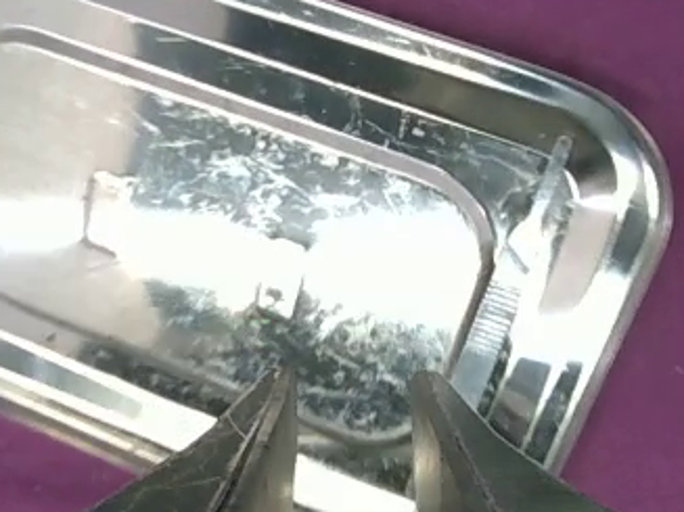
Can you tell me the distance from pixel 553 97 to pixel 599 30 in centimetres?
1.8

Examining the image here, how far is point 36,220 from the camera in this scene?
0.26m

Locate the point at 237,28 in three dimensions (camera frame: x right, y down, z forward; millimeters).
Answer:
(-27, -60, 219)

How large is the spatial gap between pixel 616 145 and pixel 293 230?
0.296ft

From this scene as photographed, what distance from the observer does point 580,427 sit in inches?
8.92

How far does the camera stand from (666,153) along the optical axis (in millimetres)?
199

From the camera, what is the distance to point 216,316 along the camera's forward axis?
254 millimetres

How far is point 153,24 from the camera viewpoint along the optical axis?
0.23 meters

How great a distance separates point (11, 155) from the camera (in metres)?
0.26

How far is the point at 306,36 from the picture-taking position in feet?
0.70

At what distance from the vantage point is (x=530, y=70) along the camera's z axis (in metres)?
0.20

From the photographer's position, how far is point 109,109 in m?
0.24

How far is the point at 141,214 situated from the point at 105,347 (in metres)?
0.05

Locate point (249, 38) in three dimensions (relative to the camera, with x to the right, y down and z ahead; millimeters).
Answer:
(-24, -57, 219)

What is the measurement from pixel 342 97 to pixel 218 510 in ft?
0.49

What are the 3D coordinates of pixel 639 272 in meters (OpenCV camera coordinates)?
(0.076, 0.004, 0.207)

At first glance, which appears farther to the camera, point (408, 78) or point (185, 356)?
point (185, 356)

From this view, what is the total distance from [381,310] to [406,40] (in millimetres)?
75

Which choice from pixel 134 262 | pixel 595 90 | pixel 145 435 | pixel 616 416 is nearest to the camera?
pixel 595 90

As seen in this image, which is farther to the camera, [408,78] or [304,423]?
[304,423]

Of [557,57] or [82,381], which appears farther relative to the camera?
[82,381]

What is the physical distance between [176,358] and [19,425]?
3.05 inches

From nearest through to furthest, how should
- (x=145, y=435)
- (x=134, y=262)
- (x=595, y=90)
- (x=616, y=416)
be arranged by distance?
(x=595, y=90), (x=616, y=416), (x=134, y=262), (x=145, y=435)
